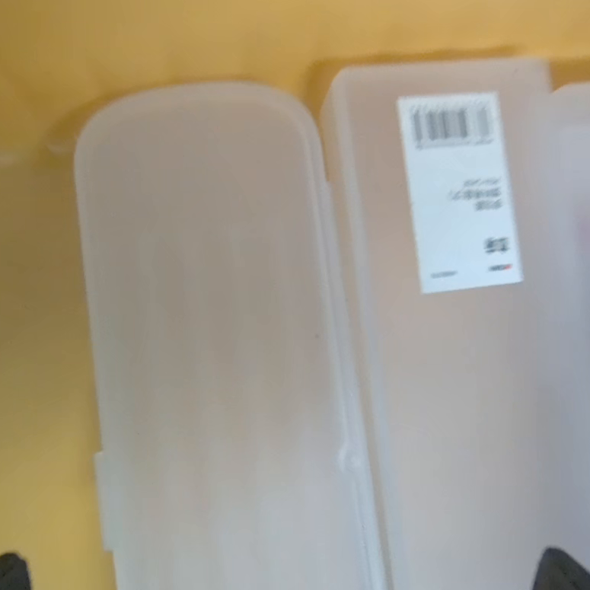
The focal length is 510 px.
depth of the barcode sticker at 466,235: 15.5 centimetres
